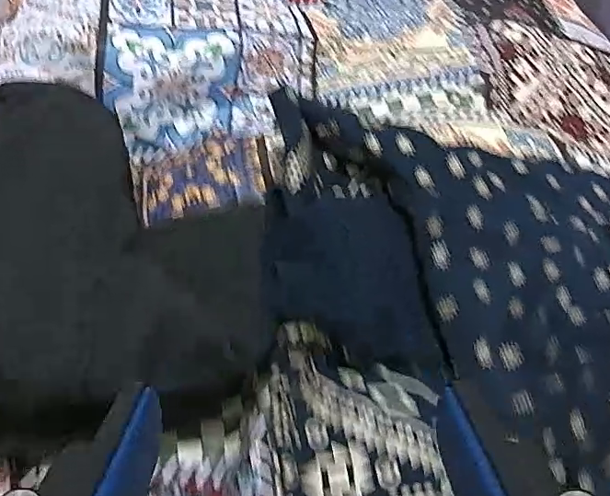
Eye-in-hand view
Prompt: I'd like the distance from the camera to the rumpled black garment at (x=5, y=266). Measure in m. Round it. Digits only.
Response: 0.26

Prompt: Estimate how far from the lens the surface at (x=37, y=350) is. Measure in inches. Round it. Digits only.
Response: 9

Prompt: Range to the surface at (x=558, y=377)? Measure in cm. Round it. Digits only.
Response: 29

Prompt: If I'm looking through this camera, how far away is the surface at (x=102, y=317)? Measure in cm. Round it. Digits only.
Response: 26

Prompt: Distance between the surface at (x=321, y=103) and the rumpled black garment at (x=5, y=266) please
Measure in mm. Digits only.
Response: 221

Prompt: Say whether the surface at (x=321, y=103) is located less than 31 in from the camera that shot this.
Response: yes

